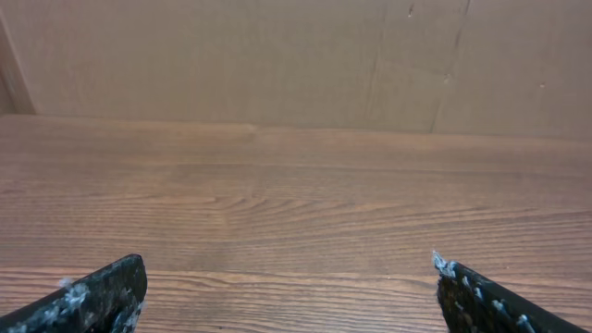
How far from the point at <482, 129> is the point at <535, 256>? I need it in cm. distance from the point at <535, 256> to the point at <482, 129> is roughly 37.4 cm
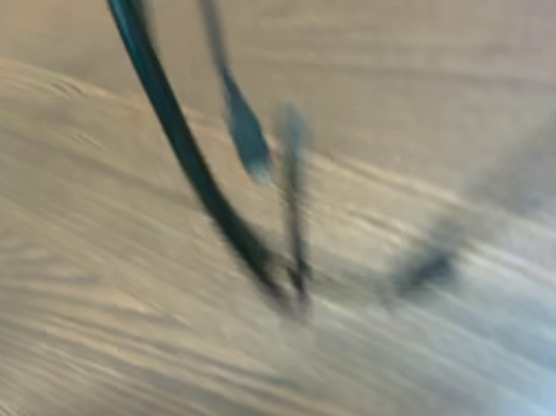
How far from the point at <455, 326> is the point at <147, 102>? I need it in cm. distance from the point at <147, 102> to the point at <455, 326> is roughly 32.1 cm
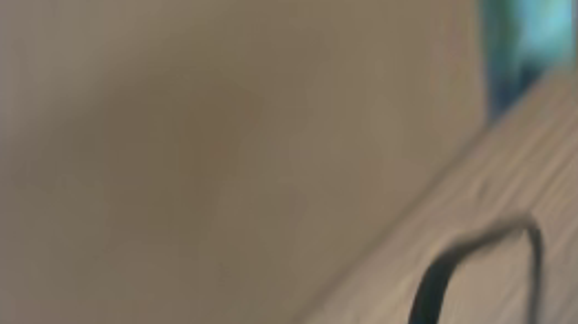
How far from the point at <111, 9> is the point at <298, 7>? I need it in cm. distance from the point at <298, 7> to the point at <111, 9> is roughly 7.9 cm
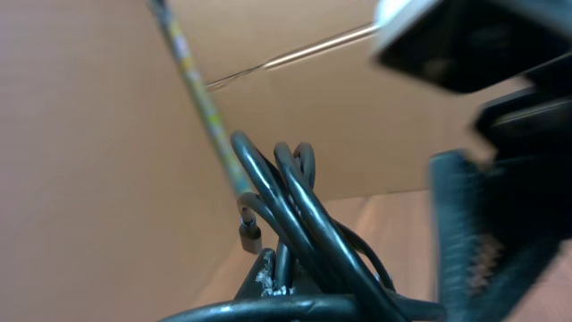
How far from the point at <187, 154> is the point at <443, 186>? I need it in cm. distance from the point at <443, 186> to the point at <187, 154> is roughly 72.5 cm
